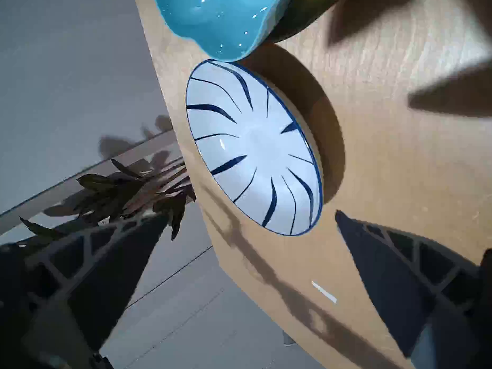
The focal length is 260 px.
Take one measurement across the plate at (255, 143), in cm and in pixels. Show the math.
Physical span ≈ 18.9 cm
Opposite edges: (201, 63), (311, 228)
Apparent span = sqrt((311 - 201)^2 + (228 - 63)^2) = 198 px
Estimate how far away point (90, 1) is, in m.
1.06
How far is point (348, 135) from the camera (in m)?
0.20
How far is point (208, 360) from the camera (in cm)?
190.7
